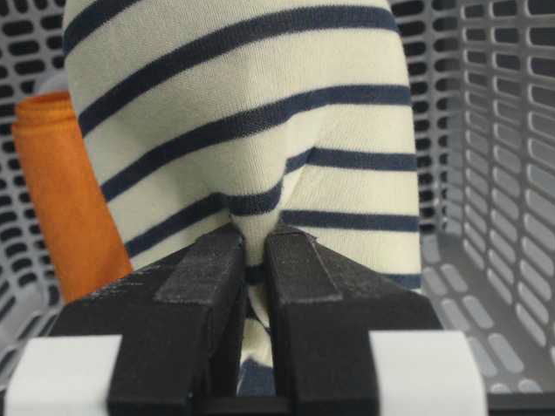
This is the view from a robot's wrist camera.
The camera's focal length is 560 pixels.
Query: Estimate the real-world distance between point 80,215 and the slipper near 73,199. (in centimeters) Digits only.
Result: 1.2
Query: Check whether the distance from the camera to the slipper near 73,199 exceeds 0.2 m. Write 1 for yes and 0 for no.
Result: 1
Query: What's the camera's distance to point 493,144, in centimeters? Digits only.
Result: 36.4
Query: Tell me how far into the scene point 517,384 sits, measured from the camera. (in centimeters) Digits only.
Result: 34.0
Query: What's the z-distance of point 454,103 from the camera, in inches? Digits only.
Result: 16.3
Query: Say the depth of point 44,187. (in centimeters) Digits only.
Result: 32.5
